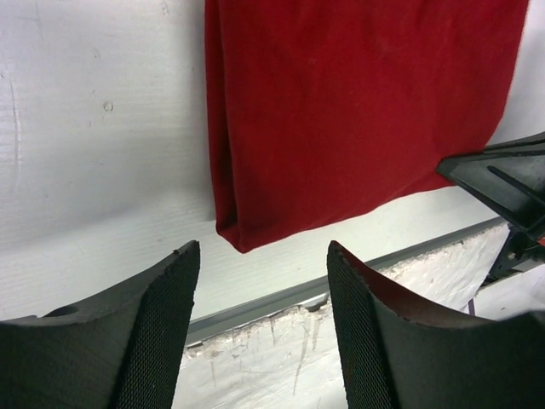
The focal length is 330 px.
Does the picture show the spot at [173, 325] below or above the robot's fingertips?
In the picture, the spot at [173, 325] is below the robot's fingertips.
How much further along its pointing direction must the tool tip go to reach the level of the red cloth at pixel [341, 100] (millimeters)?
Something like 71 millimeters.
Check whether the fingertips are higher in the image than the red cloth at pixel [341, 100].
No.
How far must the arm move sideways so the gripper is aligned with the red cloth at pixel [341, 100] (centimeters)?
Roughly 4.1 centimeters to the right.
